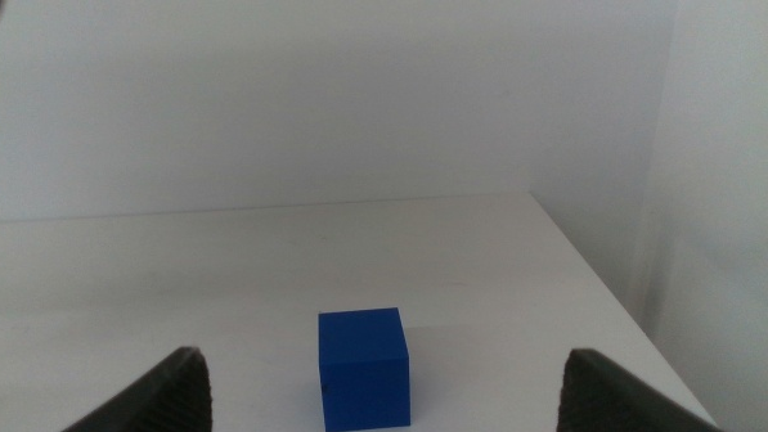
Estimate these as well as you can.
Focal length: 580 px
How much further along its pointing direction must the tool tip go to reach the level of the blue cube? about 0.18 meters
